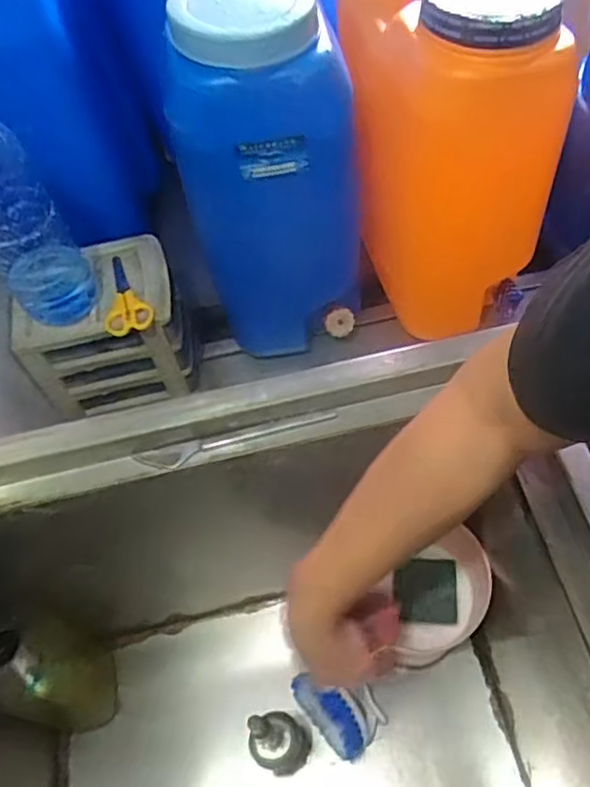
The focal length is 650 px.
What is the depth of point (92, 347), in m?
0.704
